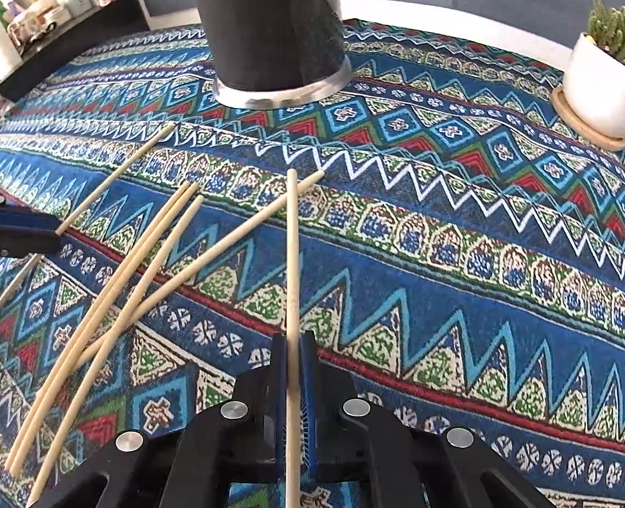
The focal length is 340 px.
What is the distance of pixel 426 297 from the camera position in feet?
0.451

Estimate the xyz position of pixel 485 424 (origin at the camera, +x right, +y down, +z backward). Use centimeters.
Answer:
(6.8, 6.4, -10.5)

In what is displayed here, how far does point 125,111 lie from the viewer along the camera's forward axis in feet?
0.851

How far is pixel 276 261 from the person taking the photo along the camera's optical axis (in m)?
0.154

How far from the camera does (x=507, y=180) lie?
17.0 cm

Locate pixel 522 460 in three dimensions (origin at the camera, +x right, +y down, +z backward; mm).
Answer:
(84, 79, -94)

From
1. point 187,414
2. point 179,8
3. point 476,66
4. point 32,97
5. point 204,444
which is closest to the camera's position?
point 204,444

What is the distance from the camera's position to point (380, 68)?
248 millimetres

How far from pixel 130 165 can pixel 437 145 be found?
0.666ft

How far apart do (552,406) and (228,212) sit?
0.595 ft

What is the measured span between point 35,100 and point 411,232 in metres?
0.573

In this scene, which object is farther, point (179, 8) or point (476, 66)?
point (179, 8)

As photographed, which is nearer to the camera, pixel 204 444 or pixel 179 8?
pixel 204 444

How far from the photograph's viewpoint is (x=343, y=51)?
229 mm

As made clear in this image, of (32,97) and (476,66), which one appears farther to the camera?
(32,97)

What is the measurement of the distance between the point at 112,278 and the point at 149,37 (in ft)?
1.442

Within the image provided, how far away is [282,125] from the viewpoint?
212 millimetres

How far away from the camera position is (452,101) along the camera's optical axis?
21.7cm

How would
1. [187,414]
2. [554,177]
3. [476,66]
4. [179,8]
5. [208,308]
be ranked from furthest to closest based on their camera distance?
[179,8] → [476,66] → [554,177] → [208,308] → [187,414]

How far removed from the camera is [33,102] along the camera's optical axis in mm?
359

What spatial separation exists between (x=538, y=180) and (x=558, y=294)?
0.248 ft

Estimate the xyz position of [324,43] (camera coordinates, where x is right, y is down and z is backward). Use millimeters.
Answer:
(11, -147, -205)

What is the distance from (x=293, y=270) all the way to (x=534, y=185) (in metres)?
0.150
